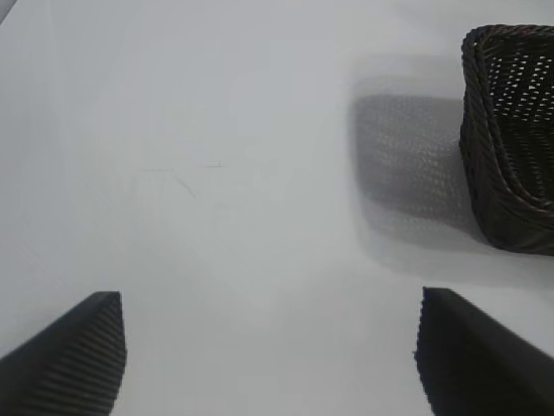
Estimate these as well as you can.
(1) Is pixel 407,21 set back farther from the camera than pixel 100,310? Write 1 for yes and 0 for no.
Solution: 1
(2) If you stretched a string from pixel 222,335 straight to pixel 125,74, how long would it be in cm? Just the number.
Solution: 29.9
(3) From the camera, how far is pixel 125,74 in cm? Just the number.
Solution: 52.6
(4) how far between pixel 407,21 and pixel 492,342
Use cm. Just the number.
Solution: 57.9
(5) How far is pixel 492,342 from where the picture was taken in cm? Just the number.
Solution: 9.4
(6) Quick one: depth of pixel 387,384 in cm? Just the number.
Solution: 35.1
